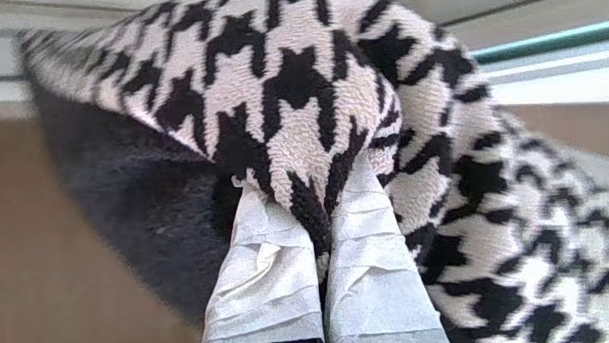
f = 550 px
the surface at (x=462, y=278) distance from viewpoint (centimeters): 14.0
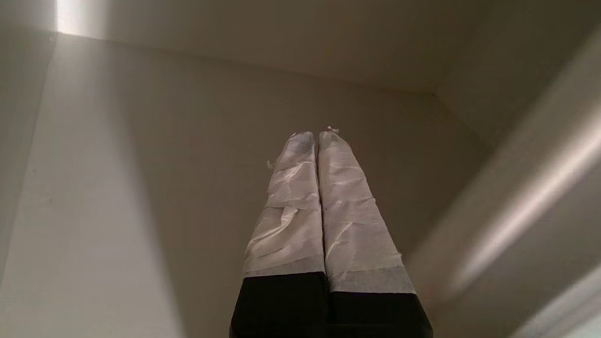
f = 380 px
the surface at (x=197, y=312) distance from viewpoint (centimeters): 28.3
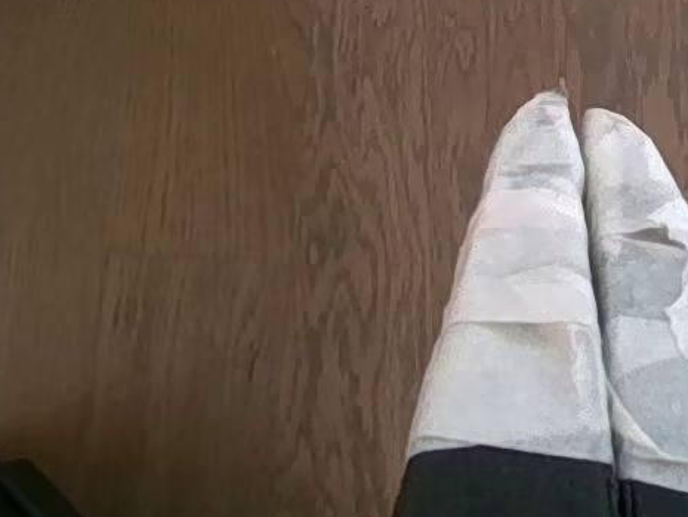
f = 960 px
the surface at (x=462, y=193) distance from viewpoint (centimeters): 64.3
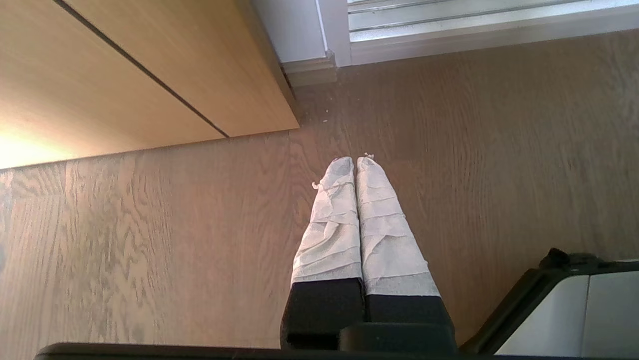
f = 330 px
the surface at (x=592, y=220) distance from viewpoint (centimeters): 59.6
